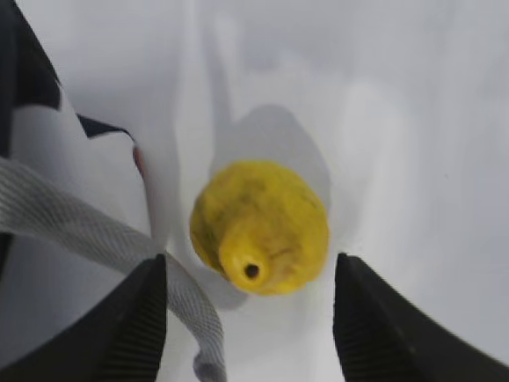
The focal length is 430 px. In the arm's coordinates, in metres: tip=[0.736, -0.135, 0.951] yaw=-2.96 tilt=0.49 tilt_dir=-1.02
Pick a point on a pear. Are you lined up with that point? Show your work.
Pear: at (260, 228)
Where the gripper would land: (271, 260)
Error right in the image ≈ -0.006 m
Error up in the image ≈ 0.013 m
Image right, in the arm's axes = (cos(yaw), sin(yaw)) = (cos(-2.96), sin(-2.96)) = (-0.984, -0.181)
Image up, in the arm's axes = (-sin(yaw), cos(yaw)) = (0.181, -0.984)
Move = error right * image right + error up * image up = -0.006 * (-0.984, -0.181) + 0.013 * (0.181, -0.984) = (0.008, -0.012) m
Goal = tip + move = (0.736, -0.135) + (0.008, -0.012) = (0.744, -0.147) m
Distance to move = sqrt(0.008^2 + (-0.012)^2) = 0.014 m
Lined up (within 0.02 m)? 0.014 < 0.02, so yes
